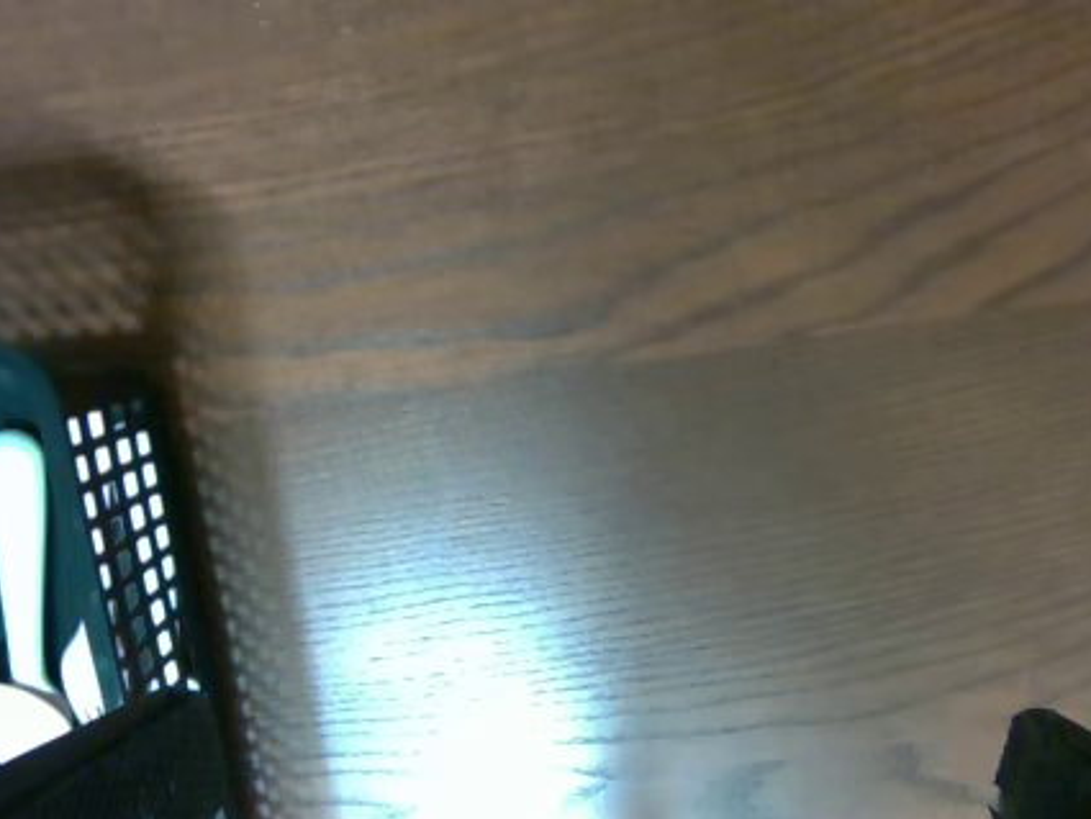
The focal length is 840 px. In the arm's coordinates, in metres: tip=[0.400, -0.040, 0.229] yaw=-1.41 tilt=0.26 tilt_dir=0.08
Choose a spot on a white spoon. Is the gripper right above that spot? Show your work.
White spoon: at (11, 720)
Spot straight below the gripper: (592, 442)
Gap right in the picture ≈ -0.237 m
Gap up in the picture ≈ -0.112 m
Picture right, in the arm's axes = (cos(yaw), sin(yaw)) = (cos(-1.41), sin(-1.41)) = (0.160, -0.987)
Picture up, in the arm's axes = (-sin(yaw), cos(yaw)) = (0.987, 0.160)
Move = gap right · picture right + gap up · picture up = -0.237 · (0.160, -0.987) + (-0.112) · (0.987, 0.160) = (-0.148, 0.216) m
New position = tip + move = (0.400, -0.040) + (-0.148, 0.216) = (0.252, 0.176) m
Distance to move = √((-0.148)² + 0.216²) = 0.262 m
Lined up (within 0.02 m)? 0.262 ≥ 0.02, so no
